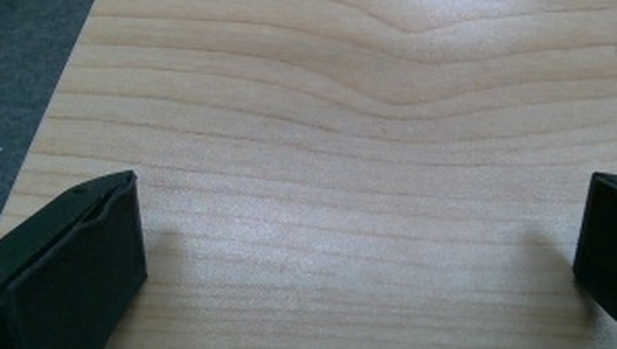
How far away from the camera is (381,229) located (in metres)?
0.11

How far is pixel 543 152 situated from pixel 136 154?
106mm

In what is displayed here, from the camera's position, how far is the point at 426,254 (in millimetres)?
105

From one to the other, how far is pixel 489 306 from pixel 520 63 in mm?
71

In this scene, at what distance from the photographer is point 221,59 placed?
5.13 inches

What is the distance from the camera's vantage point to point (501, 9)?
13.7 cm

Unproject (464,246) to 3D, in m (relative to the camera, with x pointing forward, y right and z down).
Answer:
(0.105, 0.037, 0.017)

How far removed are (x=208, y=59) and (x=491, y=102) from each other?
8.1 centimetres

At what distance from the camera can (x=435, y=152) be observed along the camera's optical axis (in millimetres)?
116

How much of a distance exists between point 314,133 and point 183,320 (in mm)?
55

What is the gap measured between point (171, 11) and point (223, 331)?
3.80 inches

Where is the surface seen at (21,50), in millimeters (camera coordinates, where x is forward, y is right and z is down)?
(951, -604, -261)

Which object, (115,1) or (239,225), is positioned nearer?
(239,225)

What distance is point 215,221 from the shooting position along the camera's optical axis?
0.360 feet

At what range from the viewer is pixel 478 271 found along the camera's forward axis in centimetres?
10.3

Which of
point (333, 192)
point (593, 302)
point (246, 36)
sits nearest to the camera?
point (593, 302)

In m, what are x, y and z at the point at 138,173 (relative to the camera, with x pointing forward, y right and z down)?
(0.116, -0.043, 0.000)

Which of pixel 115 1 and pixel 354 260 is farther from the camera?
pixel 115 1

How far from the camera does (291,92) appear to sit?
0.12 metres

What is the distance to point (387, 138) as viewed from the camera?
0.12m

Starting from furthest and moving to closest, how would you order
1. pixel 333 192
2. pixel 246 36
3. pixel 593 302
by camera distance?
pixel 246 36
pixel 333 192
pixel 593 302
